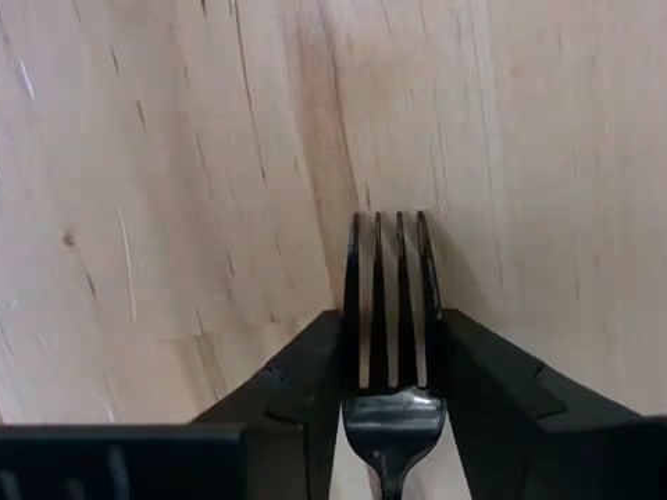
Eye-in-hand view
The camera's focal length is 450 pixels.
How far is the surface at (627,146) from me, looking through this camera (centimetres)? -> roughly 9.6 centimeters
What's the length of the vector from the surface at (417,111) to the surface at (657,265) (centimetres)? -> roughly 6.7 centimeters
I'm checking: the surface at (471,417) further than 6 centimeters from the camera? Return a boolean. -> true
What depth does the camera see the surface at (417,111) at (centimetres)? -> roughly 9.4 centimeters
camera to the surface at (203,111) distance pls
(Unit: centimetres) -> roughly 9.4 centimeters
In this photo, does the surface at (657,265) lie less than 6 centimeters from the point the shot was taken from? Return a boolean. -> false
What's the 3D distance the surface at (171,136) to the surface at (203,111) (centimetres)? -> roughly 0.9 centimeters
